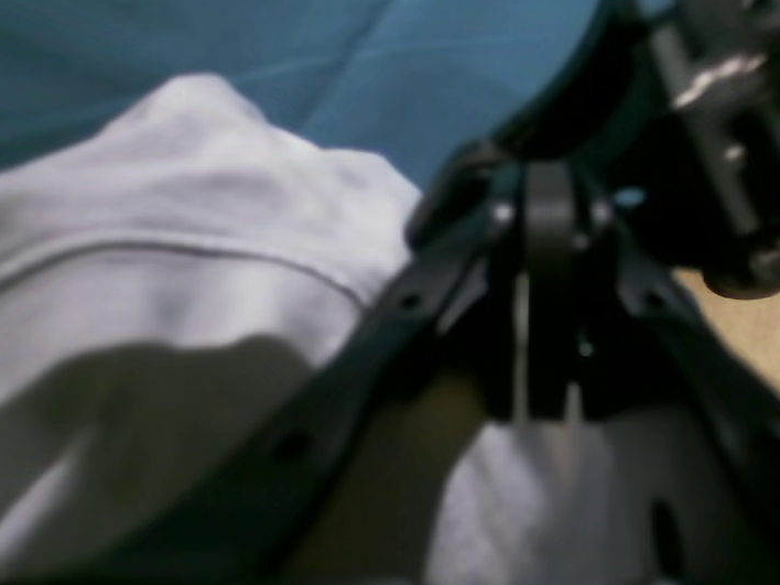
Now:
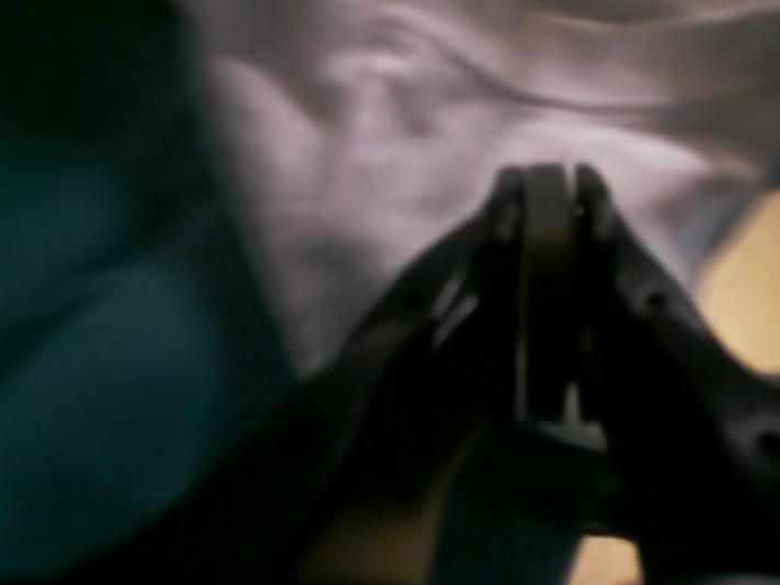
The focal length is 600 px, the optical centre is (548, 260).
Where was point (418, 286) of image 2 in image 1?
on the gripper
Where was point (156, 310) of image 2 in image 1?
out of view
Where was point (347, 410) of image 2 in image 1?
on the gripper
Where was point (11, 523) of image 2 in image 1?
out of view
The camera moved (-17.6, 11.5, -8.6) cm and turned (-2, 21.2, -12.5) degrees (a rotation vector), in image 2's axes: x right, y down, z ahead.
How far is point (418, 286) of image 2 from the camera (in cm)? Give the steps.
In image 1: it moves with the camera, so can't triangulate
Depth by eye ≈ 8.7 cm
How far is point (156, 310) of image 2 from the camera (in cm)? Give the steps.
In image 1: out of view, so can't triangulate
Depth by eye ≈ 15.0 cm
